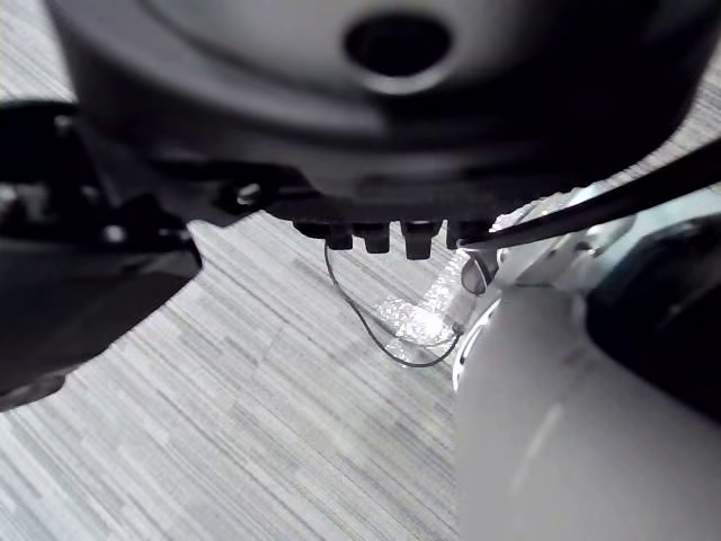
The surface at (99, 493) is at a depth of 877 mm.
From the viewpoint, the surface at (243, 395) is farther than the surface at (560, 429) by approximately 722 mm.
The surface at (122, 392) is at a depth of 893 mm.
